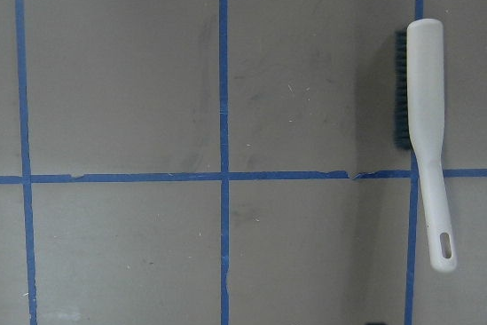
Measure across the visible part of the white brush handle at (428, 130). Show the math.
Real size ≈ 26.8 cm
Edges: (422, 20), (437, 269)
Apparent size = √((437 − 422)² + (269 − 20)²) = 249 px
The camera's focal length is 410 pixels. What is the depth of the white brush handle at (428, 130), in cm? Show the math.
Distance from the camera = focal length × real size / apparent size = 410 × 26.8 / 249 = 44.1 cm
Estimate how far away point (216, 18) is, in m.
0.488
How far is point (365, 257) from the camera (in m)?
0.522
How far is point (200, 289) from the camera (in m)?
0.523
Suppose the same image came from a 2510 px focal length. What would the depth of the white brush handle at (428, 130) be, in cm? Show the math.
Distance from the camera = focal length × real size / apparent size = 2510 × 26.8 / 249 = 270.2 cm
